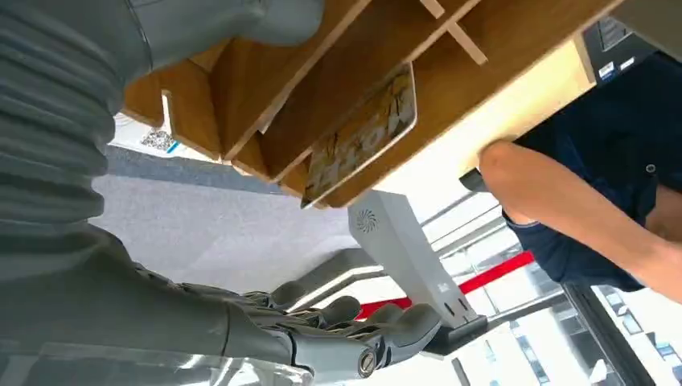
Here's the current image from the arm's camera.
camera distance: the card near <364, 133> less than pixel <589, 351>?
Yep
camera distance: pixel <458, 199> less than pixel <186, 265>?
Nope
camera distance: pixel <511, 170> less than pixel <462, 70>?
Nope
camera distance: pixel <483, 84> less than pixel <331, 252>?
Yep
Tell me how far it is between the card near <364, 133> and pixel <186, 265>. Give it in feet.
8 feet
